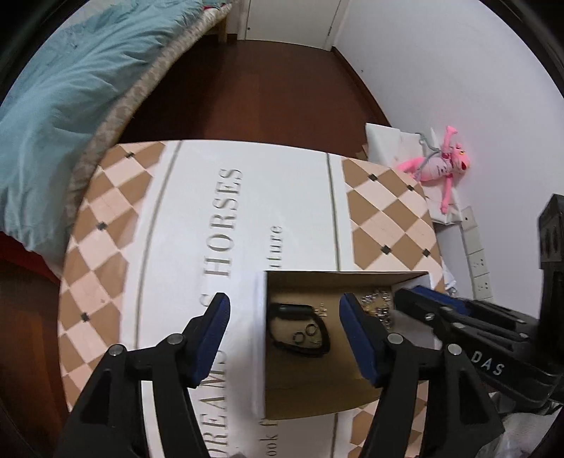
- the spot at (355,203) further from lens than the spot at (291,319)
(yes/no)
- Yes.
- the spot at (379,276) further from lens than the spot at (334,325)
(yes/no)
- No.
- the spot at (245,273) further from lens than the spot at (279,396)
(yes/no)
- Yes.
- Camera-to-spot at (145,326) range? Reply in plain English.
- The camera is 7.3 in from the spot at (145,326).
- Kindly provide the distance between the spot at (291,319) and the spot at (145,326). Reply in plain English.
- My estimate is 6.3 in.
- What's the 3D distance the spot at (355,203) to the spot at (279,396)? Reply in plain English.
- Roughly 10.1 in in a straight line.
